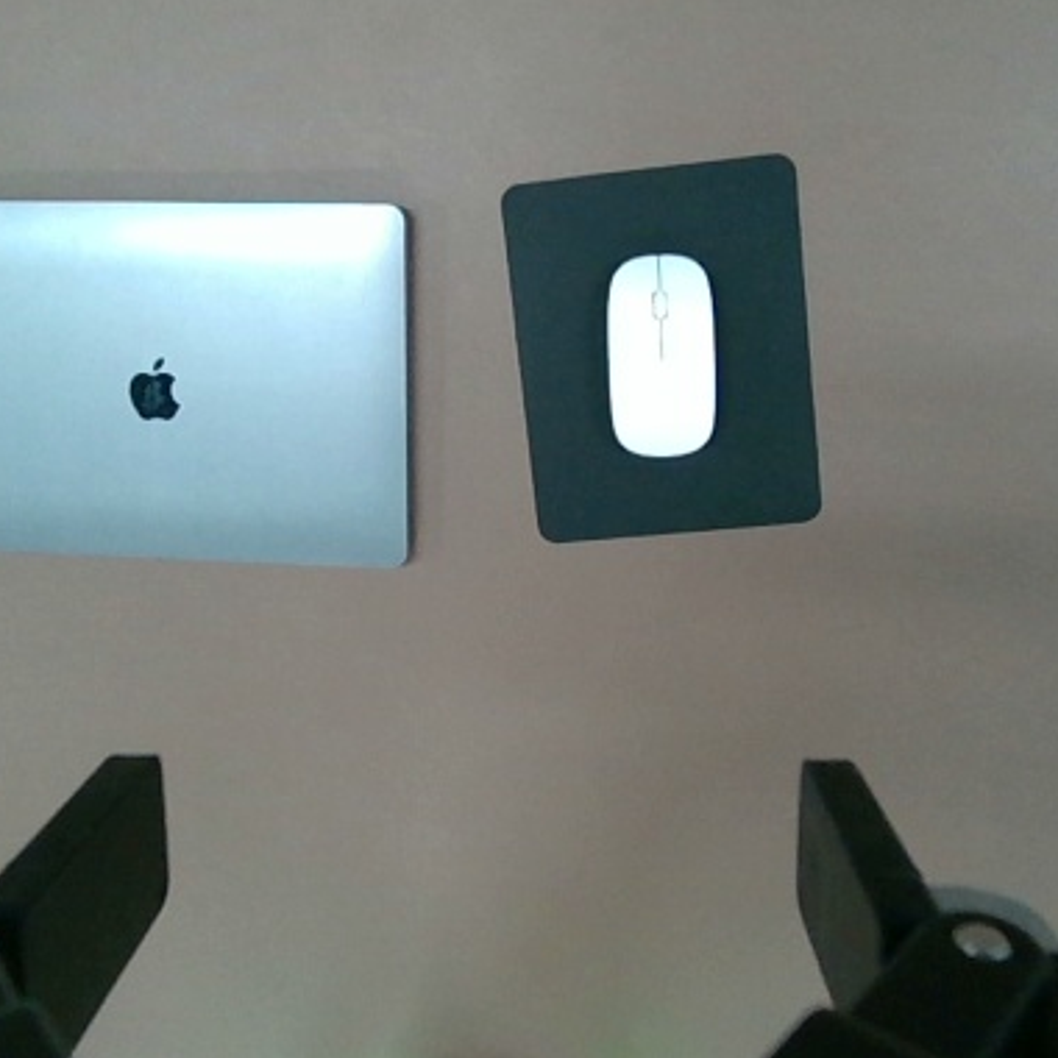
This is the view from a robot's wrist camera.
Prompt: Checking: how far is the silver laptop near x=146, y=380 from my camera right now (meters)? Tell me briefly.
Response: The silver laptop near x=146, y=380 sits 0.634 meters from the camera.

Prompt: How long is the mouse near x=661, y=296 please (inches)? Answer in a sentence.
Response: Measured along its longest side, the mouse near x=661, y=296 is about 4.5 inches.

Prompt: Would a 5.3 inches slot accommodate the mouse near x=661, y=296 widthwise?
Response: Yes

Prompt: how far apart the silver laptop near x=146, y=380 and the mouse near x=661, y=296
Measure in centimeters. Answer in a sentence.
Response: The actual distance between the silver laptop near x=146, y=380 and the mouse near x=661, y=296 is close to 30.5 centimeters.

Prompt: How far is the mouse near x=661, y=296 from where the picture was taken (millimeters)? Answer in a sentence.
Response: In camera coordinates, the mouse near x=661, y=296 has a depth of 593 millimeters.

